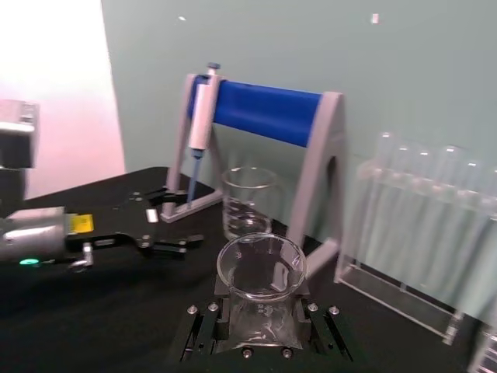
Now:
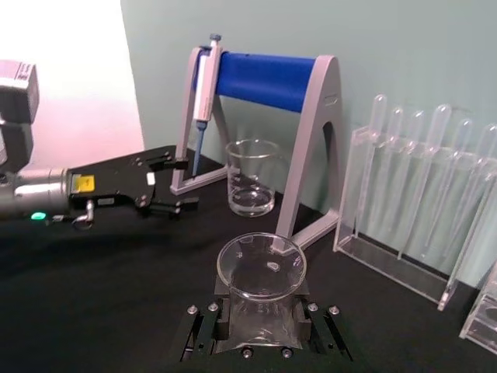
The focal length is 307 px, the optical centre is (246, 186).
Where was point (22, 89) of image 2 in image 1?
[25, 132]
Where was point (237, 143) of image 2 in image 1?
[232, 170]
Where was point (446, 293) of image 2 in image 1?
[452, 327]
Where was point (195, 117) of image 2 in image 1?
[191, 145]
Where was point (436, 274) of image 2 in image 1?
[439, 306]
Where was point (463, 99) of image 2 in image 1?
[464, 138]
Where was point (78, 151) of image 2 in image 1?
[56, 173]
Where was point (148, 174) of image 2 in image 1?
[148, 210]
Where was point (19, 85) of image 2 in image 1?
[24, 129]
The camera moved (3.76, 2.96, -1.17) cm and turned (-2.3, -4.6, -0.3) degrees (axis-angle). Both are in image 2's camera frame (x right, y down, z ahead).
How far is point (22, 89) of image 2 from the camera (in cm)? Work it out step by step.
In image 1: (25, 132)
Lens distortion: small
Corrected for the turn = (25, 132) rotated by (2.3, 4.6, 0.3) degrees = (59, 121)
Disparity in x = 59 - 22 = 37 px
Pixels from centre = 59 - 246 = -187 px
Depth = (focal length · move right - pixels from centre · move ahead) / disparity = (307 · 3.76 - (-187) · (-1.17)) / 37 = (1154.32 - 218.79) / 37 = 935.53 / 37 = 25.3 cm
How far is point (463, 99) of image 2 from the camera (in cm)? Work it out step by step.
In image 1: (464, 138)
Lens distortion: small
Corrected for the turn = (464, 138) rotated by (2.3, 4.6, 0.3) degrees = (506, 123)
Disparity in x = 506 - 463 = 43 px
Pixels from centre = 506 - 246 = 260 px
Depth = (focal length · move right - pixels from centre · move ahead) / disparity = (307 · 3.76 - 260 · (-1.17)) / 43 = (1154.32 - (-304.2)) / 43 = 1458.52 / 43 = 33.9 cm
